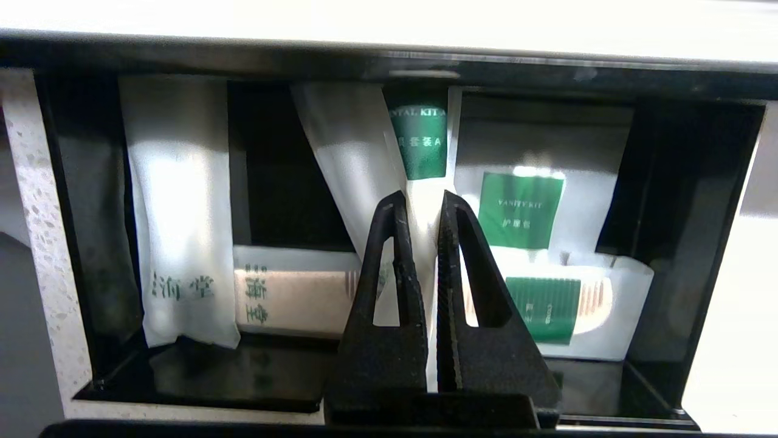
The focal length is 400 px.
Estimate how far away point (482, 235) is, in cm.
10.9
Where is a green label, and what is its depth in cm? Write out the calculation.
Position in the image: (519, 198)
Endpoints: (479, 207), (555, 214)
Size in pixels = sqrt((555 - 479)**2 + (214 - 207)**2) = 76 px
Actual size ~ 2.9 cm
Distance = focal length * actual size / size in pixels = 400 * 2.9 / 76 = 15.3 cm
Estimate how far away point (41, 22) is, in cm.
9.2
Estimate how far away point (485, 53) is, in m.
0.09
